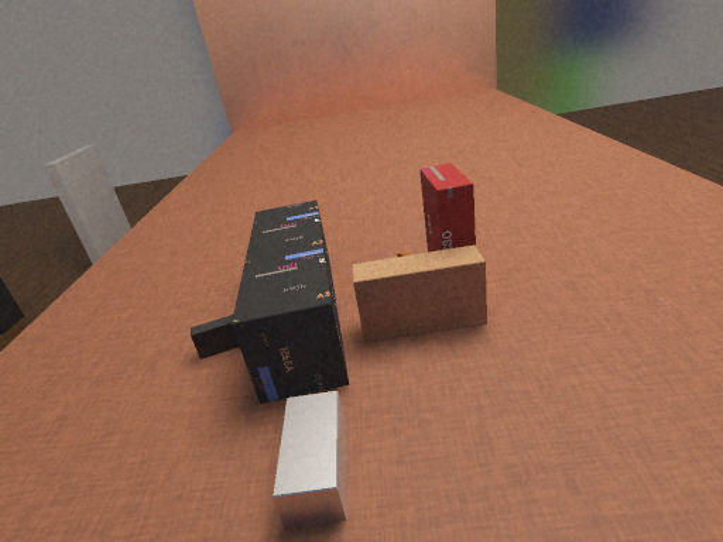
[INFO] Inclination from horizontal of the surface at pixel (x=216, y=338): 90°
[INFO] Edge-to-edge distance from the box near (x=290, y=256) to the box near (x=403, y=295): 0.022 meters
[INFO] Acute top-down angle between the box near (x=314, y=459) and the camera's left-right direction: 88°
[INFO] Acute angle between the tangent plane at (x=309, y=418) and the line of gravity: 90°
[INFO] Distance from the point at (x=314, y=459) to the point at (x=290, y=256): 0.211 meters
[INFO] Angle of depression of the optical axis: 29°
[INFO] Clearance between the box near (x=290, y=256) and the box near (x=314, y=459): 0.036 meters
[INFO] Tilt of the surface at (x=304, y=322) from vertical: 0°
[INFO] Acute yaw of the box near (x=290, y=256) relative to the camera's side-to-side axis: 82°
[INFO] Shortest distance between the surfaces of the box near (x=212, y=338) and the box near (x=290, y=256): 0.011 meters
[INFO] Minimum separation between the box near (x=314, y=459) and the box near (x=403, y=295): 0.100 meters
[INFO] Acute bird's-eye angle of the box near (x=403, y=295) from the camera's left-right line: 2°
